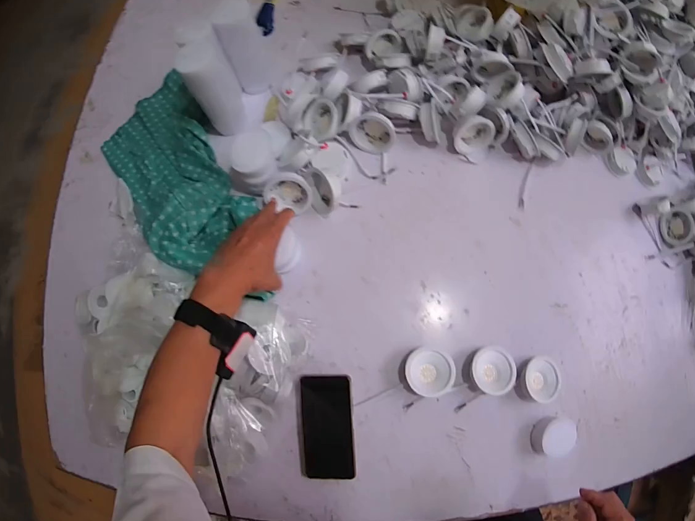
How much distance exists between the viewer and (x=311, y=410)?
522 millimetres

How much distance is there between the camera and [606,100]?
533 mm

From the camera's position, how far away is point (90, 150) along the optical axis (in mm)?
635

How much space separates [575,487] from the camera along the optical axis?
47.6cm

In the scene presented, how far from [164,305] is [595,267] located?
69.0cm

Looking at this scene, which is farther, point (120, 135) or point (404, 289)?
point (120, 135)

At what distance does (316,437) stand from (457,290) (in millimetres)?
304

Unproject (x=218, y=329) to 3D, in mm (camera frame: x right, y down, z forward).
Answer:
(-131, 70, 366)

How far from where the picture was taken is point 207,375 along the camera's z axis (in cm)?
35.3

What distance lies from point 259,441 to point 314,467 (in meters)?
0.090

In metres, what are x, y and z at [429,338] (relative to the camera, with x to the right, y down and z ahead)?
(0.119, 0.115, 0.542)

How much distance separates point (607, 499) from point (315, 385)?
1.392 ft

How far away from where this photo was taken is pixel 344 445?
1.669 ft

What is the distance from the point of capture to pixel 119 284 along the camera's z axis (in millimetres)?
512

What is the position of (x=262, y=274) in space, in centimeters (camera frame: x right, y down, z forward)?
(-10.1, 1.7, 44.1)

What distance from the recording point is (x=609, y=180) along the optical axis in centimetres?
56.8

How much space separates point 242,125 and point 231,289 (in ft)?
1.163

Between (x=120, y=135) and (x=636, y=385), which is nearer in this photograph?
(x=636, y=385)

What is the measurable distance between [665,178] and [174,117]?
3.202ft

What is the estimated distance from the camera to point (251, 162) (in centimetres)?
50.8

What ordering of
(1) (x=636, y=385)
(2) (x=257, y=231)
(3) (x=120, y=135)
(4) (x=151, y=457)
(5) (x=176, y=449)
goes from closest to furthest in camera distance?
(4) (x=151, y=457) → (5) (x=176, y=449) → (2) (x=257, y=231) → (1) (x=636, y=385) → (3) (x=120, y=135)

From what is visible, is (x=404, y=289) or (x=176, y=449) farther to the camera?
(x=404, y=289)

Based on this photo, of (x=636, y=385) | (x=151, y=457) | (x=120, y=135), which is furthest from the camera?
(x=120, y=135)
